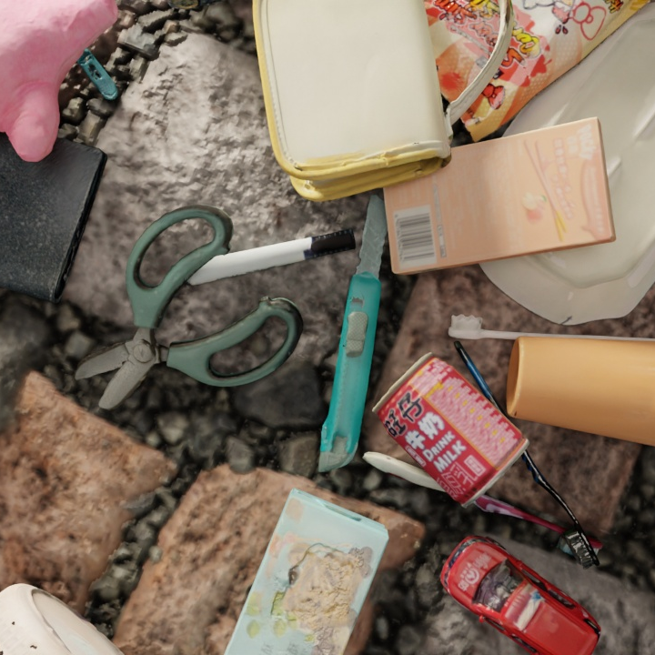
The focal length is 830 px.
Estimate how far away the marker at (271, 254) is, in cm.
61.3
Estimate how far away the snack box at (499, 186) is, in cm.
58.9
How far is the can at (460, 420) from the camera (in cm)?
58.4
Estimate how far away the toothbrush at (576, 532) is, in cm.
60.6
